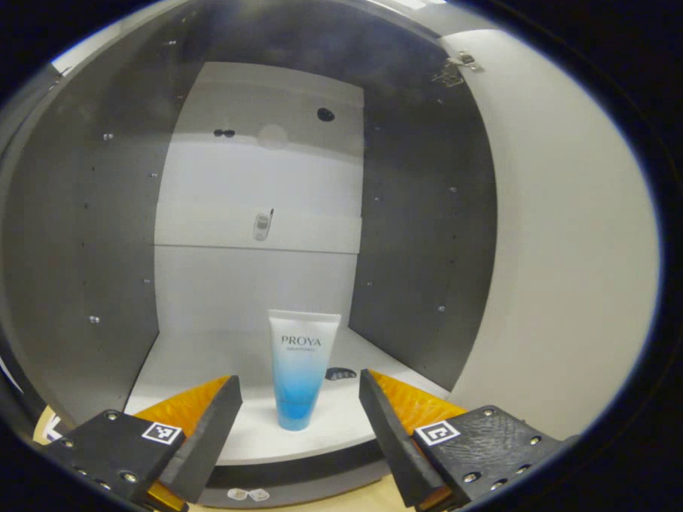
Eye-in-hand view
> depth from camera for the spot at (259, 425)
Measure in cm. Answer in a sentence.
The spot at (259, 425) is at a depth of 17.5 cm.
> For the spot at (171, 365) and the spot at (247, 194), which is farther from the camera? Answer in a sentence.
Seen from the camera, of the spot at (171, 365) and the spot at (247, 194) the further one is the spot at (247, 194).
> Could you figure out which of the spot at (252, 403) and the spot at (481, 310) is farther away? Answer in a sentence.
Comparing the spot at (252, 403) with the spot at (481, 310), the object at greater depth is the spot at (481, 310).
> Please give distance of the spot at (259, 425) from the spot at (171, 365). Measure in cm. Answer in a sentence.
The Euclidean distance from the spot at (259, 425) to the spot at (171, 365) measures 16.7 cm.
> How far back from the lens is the spot at (318, 129) in cm? Answer in a sentence.
Seen from the camera, the spot at (318, 129) lies at a depth of 44.3 cm.
> I'd like the distance from the camera to the spot at (397, 169). Measure in cm. Answer in a sentence.
From the viewpoint of this photo, the spot at (397, 169) is 39.8 cm away.
> Estimate the distance that separates the spot at (397, 169) and the spot at (481, 310). Measure in cm. Reply in plain English.
Straight-line distance, the spot at (397, 169) to the spot at (481, 310): 29.3 cm.
